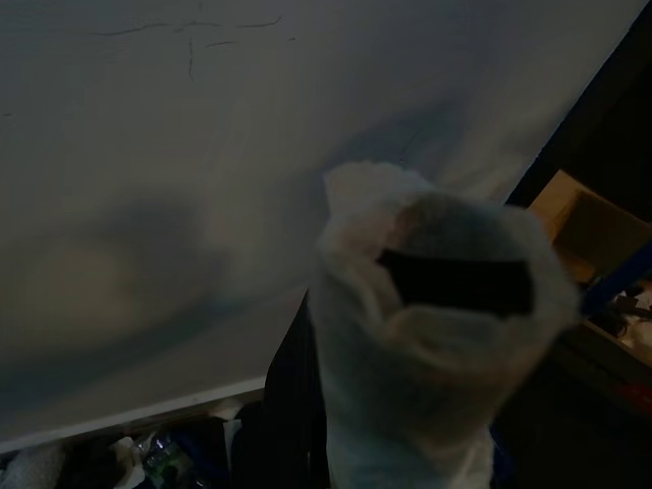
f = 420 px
Find the depth of the spot at x=385, y=128.
Answer:
about 294 mm
Tell me how far into the scene the spot at x=271, y=69 sits, measured from the camera.
Answer:
about 233 mm
What's the depth to the spot at x=364, y=138?
Answer:
about 295 mm
Judging from the image, how far is the spot at x=271, y=69 from the spot at x=364, y=138?
Answer:
about 87 mm
In this picture, how far from the camera is the spot at x=34, y=214?
Answer:
about 257 mm
Would you say the spot at x=192, y=195 or the spot at x=212, y=53 is farther from the camera?
Answer:
the spot at x=192, y=195
